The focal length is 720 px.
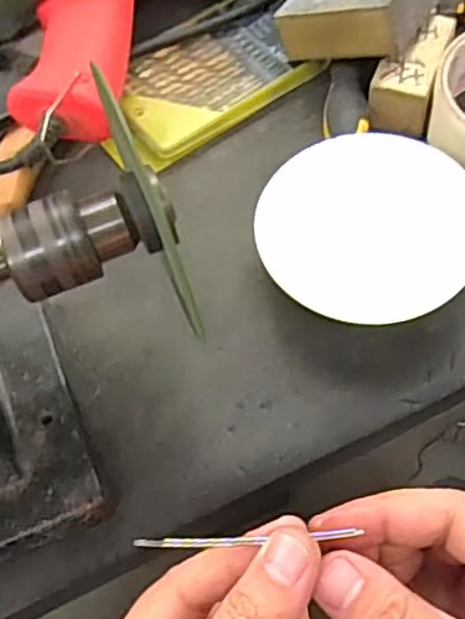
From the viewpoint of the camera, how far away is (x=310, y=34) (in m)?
0.390

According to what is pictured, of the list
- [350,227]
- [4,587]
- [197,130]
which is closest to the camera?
[4,587]

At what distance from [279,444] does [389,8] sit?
21.7 centimetres

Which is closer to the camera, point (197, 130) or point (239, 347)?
point (239, 347)

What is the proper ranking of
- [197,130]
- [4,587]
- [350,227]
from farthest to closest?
[197,130] → [350,227] → [4,587]

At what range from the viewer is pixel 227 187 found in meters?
0.391

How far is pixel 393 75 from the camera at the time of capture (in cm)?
37.6

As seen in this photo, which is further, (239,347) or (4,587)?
(239,347)

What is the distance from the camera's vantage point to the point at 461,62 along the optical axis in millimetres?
387

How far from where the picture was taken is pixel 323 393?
326 millimetres

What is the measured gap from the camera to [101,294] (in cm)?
36.5

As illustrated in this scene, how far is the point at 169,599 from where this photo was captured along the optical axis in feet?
0.746

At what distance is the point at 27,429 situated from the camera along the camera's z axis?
0.303 m

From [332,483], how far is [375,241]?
0.748 metres

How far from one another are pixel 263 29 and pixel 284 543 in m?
0.317

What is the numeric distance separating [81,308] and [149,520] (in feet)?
0.373

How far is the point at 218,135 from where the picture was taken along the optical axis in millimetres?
403

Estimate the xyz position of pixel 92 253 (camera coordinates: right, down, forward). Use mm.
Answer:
(-49, -19, 259)

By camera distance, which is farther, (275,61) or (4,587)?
(275,61)

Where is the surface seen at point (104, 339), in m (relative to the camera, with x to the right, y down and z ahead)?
(-0.062, 0.015, 0.352)

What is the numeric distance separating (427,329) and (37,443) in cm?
18.3

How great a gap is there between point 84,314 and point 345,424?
0.140 m

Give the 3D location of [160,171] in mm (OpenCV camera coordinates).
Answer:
(-39, -74, 398)
